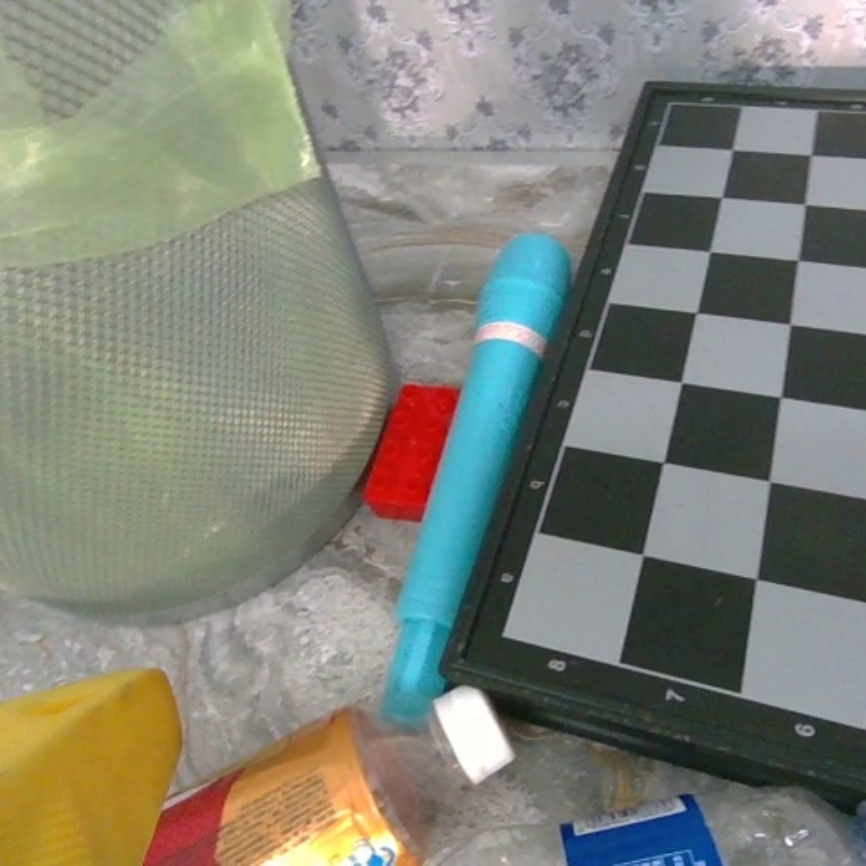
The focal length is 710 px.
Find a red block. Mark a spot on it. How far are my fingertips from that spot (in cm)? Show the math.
Where the fingertips would meet: at (526, 700), depth ≈ 9.3 cm
Red block: at (405, 460), depth ≈ 31.8 cm
Forward = object depth − fingertip depth = 31.8 − 9.3 = 22.5 cm
Right of the fingertips ≈ -5.2 cm
Down from the fingertips ≈ -2.3 cm
Total distance = √(forward² + right² + down²) = √(22.5² + (-5.2)² + (-2.3)²) = 23.2 cm
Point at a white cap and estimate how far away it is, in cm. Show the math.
Position in the image: (466, 717)
Opposite edges: (451, 690), (495, 773)
Size in the image = √((495 − 451)² + (773 − 690)²) = 94 px
Actual size ≈ 3.0 cm
Depth = focal length × actual size ÷ size in the image = 710 × 3.0 ÷ 94 = 22.7 cm
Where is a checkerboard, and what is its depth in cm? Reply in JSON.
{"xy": [755, 509], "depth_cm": 25.7}
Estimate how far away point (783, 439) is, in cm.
27.1
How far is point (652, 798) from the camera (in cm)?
24.6
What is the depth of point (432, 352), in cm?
37.9
